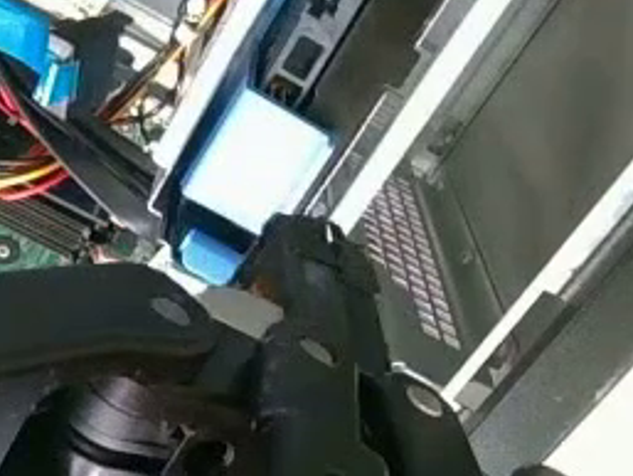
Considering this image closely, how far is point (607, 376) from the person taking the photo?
20.6 centimetres

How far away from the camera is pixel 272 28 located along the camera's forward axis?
0.208 metres

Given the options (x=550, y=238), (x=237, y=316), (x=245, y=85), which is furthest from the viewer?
(x=550, y=238)

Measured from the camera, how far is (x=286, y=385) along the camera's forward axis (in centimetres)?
10.4

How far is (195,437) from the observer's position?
0.109m

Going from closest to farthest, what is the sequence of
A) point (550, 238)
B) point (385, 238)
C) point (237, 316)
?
point (237, 316)
point (550, 238)
point (385, 238)

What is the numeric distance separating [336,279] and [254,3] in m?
0.075

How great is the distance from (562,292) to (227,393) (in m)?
0.112

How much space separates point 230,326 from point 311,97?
87mm

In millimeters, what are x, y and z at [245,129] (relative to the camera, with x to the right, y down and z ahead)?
(-14, -21, 198)

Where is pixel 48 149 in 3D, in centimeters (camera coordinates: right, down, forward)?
(-7.4, -2.4, 27.0)

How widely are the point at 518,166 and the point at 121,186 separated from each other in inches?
4.68

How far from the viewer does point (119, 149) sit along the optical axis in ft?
0.917

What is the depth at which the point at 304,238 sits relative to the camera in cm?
15.3

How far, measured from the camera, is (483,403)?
21.2 cm

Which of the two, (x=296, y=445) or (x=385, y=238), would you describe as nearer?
(x=296, y=445)

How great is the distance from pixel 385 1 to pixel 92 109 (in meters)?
0.122

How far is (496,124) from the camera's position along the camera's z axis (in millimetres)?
335

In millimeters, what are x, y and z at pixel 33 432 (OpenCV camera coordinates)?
(-32, 22, 105)

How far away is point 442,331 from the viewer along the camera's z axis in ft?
0.830

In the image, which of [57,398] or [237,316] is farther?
[237,316]

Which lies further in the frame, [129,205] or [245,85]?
[129,205]

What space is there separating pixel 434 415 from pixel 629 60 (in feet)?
0.557
